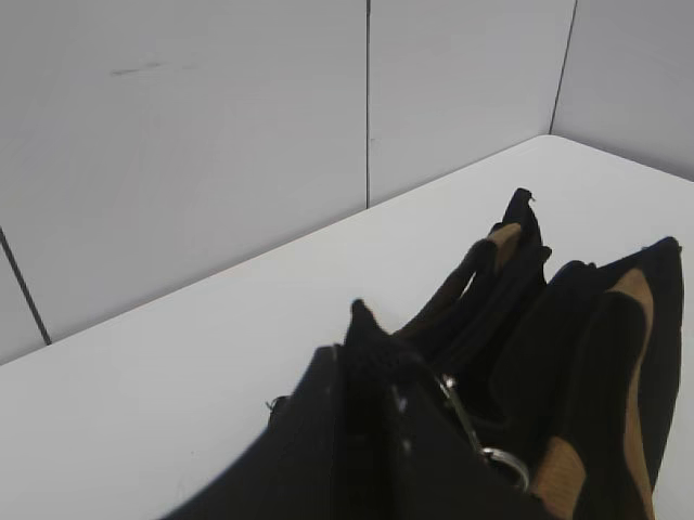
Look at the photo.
nearer item, point (259, 64) vs point (331, 395):
Point (331, 395)
point (51, 249) range from camera:
467mm
larger camera distance point (54, 322) or point (664, 27):
Point (664, 27)
camera-to-point (50, 285) distance:
480mm
camera depth of point (117, 92):
434mm
point (259, 64) to point (331, 395) straight line:
456mm
